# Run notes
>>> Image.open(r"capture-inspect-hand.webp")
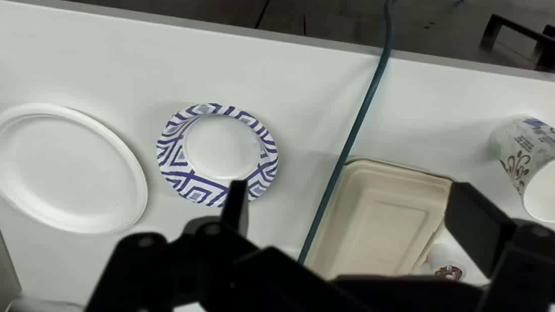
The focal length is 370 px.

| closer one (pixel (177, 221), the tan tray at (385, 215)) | The tan tray at (385, 215) |
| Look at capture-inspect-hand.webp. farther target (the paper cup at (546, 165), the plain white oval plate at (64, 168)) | The plain white oval plate |
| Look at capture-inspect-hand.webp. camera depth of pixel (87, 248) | 62.8 cm |
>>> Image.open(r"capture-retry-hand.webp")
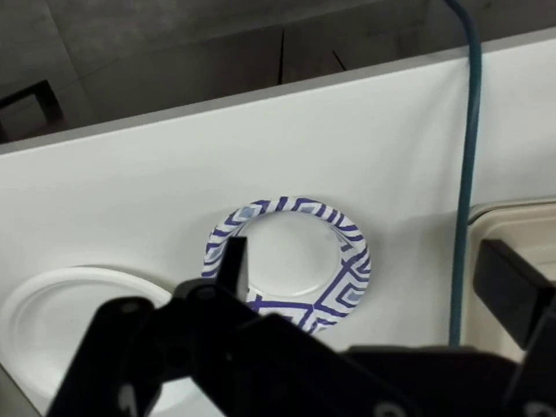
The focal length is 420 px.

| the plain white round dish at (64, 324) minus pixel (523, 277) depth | 33.1 cm |
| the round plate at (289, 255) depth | 41.4 cm |
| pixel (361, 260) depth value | 37.6 cm |
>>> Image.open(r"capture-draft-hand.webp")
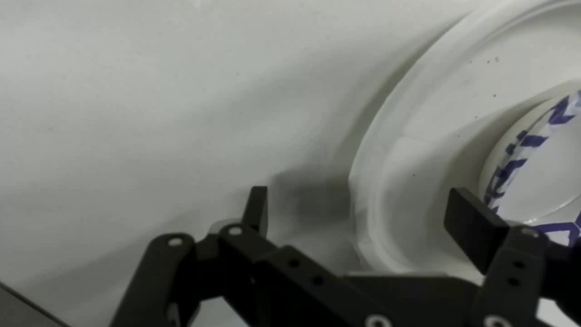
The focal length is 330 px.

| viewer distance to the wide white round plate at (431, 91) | 17.9 cm |
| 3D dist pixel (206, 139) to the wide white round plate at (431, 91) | 12.2 cm |
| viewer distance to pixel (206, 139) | 16.8 cm |
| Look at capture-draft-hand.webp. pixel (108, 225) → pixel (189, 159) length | 6.0 cm |
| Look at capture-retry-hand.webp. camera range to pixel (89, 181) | 37.8 cm |
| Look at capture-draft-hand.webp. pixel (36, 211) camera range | 16.9 cm |
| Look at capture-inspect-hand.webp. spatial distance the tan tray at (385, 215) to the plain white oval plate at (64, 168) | 44.7 cm |
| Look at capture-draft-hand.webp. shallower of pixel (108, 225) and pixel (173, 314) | Pixel (173, 314) |
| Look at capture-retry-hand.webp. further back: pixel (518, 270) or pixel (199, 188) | Pixel (199, 188) |
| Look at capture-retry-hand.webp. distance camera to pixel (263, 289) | 43.4 cm |
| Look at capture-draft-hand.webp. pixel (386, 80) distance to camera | 17.2 cm |
